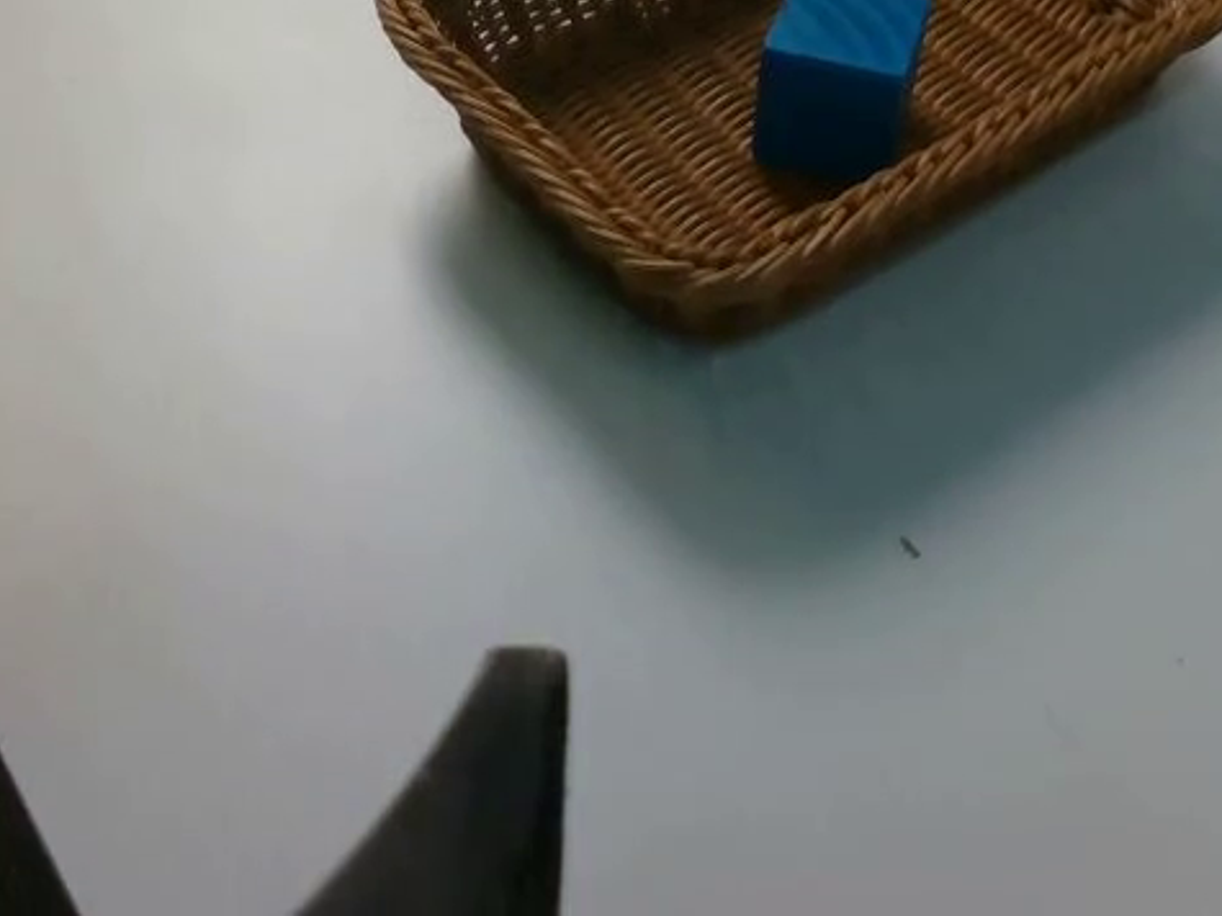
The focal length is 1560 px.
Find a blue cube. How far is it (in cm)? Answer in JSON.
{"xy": [847, 34], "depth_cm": 53.7}
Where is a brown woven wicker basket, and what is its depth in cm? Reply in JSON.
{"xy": [590, 21], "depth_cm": 60.9}
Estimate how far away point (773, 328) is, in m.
0.53
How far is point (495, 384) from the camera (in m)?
0.51
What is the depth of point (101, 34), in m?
0.62
